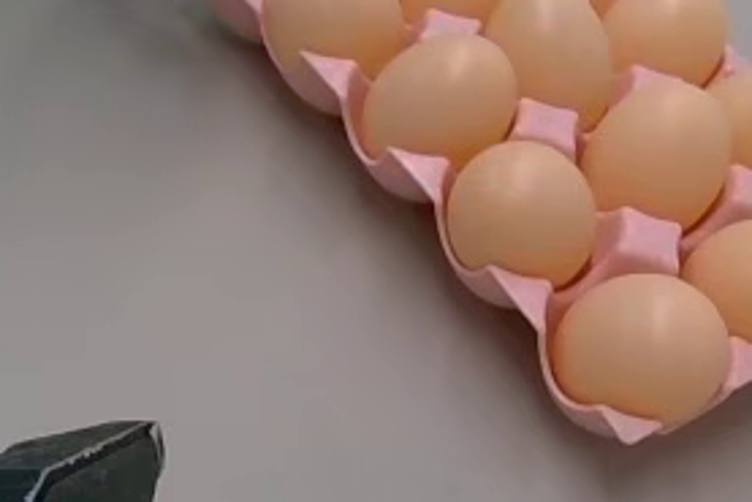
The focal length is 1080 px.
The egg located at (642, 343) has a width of 4 centimetres.
